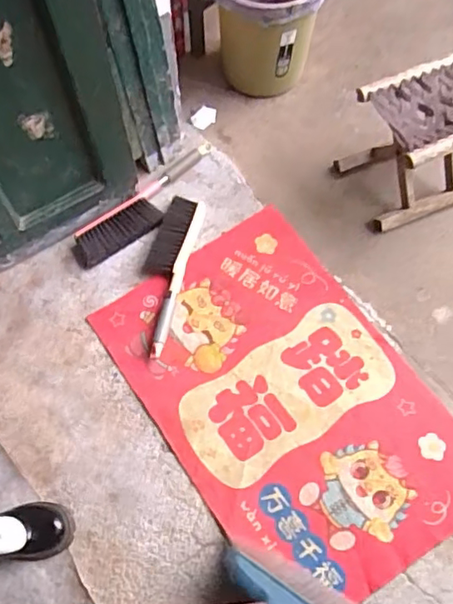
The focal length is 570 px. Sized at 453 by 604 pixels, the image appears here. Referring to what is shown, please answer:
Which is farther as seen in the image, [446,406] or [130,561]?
[446,406]

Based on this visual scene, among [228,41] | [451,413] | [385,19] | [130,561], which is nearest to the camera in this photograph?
[130,561]

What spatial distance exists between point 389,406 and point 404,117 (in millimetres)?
583

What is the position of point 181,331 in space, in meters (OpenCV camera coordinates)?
(-0.097, 0.067, 1.225)

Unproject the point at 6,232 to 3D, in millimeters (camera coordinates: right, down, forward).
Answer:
(-473, -148, 1215)

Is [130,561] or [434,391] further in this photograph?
[434,391]

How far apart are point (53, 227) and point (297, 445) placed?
2.330ft

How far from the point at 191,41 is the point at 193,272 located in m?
0.698

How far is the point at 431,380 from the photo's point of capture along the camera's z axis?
3.830 feet

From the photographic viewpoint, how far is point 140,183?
4.516ft

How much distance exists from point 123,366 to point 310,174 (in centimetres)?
63.3

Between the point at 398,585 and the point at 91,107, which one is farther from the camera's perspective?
the point at 91,107

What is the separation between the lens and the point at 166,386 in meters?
1.175

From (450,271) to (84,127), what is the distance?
2.713ft

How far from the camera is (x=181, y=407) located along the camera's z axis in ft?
3.796

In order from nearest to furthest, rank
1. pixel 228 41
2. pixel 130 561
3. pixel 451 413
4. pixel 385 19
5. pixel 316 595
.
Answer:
1. pixel 316 595
2. pixel 130 561
3. pixel 451 413
4. pixel 228 41
5. pixel 385 19

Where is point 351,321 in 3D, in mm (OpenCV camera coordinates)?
(264, 44, 1225)

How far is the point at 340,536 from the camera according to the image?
1.034 m

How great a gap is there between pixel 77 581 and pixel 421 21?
61.18 inches

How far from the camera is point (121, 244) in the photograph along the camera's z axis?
132.2cm

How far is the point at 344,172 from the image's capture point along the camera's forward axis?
4.559 ft

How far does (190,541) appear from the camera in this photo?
1046mm

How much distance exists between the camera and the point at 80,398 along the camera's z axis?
3.837 feet
